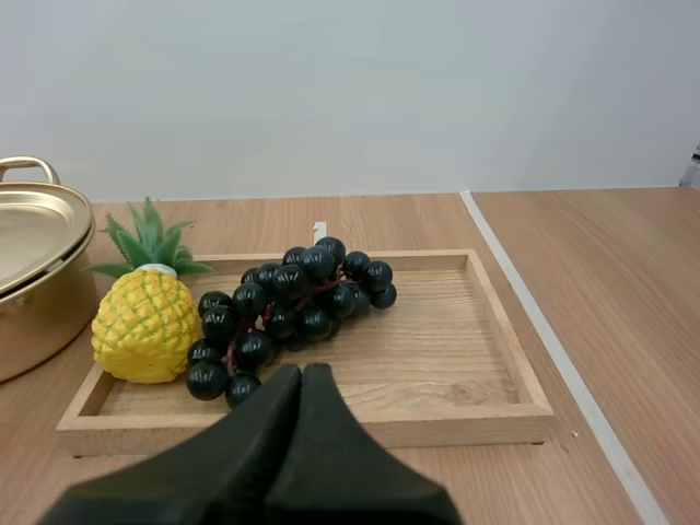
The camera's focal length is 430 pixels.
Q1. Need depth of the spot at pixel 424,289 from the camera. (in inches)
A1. Estimated at 13.2 inches.

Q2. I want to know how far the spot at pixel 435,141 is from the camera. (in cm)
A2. Close to 45.5 centimeters.

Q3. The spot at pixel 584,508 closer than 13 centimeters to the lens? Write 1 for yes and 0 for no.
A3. 0

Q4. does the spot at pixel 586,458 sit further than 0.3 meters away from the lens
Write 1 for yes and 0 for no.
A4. 0

